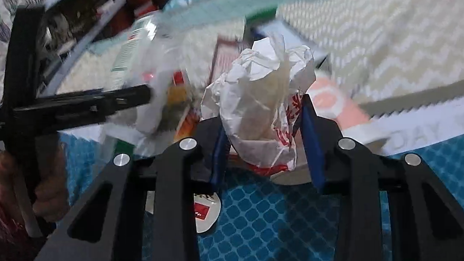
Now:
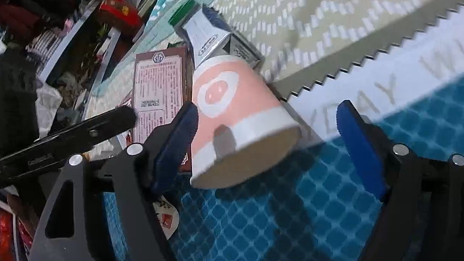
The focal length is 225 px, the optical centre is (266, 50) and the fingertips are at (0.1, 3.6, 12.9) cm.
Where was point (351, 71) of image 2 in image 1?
[410, 111]
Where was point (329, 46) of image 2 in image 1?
[395, 90]
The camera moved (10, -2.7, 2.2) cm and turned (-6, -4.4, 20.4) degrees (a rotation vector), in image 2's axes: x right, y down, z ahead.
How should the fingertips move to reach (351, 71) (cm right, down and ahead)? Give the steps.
Match in image 1: (410, 111)
Lens distortion: too large to triangulate
Depth ≈ 14.2 cm
Right of the camera ≈ 5.7 cm
Down from the camera ≈ 1.4 cm
Offset = (right, down, depth) - fingertips = (5.7, 1.4, 14.2) - (0.1, 3.6, 12.9) = (5.6, -2.2, 1.3) cm
Is that point where the fingertips would close? no
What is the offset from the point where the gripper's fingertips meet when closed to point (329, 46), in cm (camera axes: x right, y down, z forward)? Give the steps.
Match in image 1: (395, 90)
Lens distortion: too large to triangulate
Depth ≈ 16.7 cm
Right of the camera ≈ 4.9 cm
Down from the camera ≈ -0.3 cm
Offset = (right, down, depth) - fingertips = (4.9, -0.3, 16.7) - (0.1, 3.6, 12.9) = (4.8, -3.9, 3.8) cm
Is that point where the fingertips would close? no
